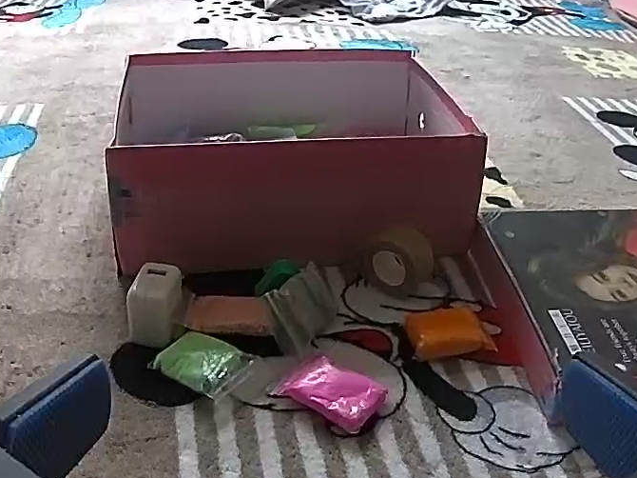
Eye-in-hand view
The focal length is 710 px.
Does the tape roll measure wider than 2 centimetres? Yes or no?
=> Yes
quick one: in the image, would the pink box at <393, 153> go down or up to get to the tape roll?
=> Down
